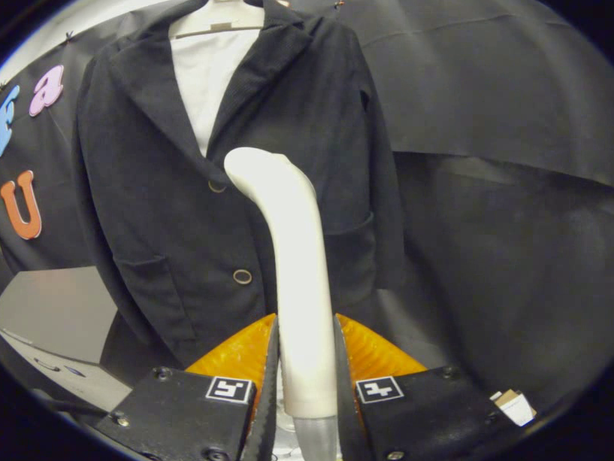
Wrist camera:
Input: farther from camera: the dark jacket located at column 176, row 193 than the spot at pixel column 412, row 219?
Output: No.
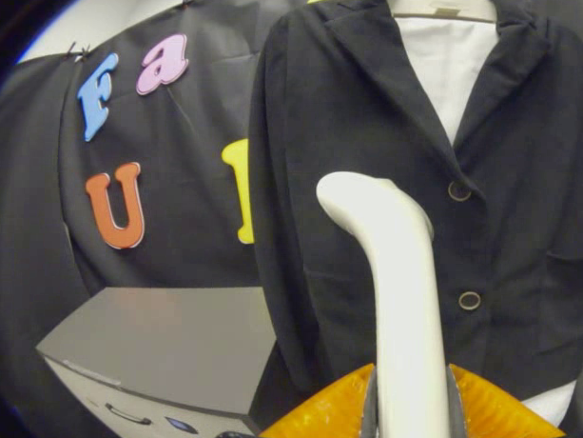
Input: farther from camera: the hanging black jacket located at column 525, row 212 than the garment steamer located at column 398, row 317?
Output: Yes.
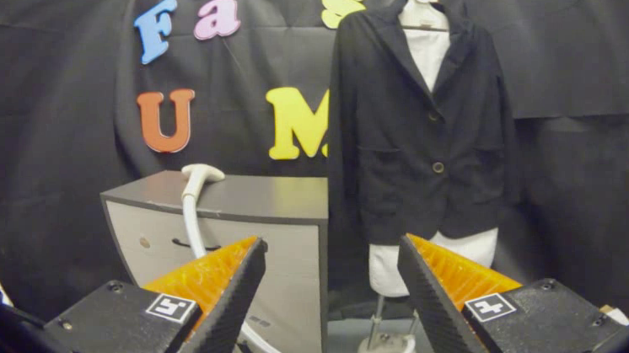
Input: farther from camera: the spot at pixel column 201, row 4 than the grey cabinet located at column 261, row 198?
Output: Yes.
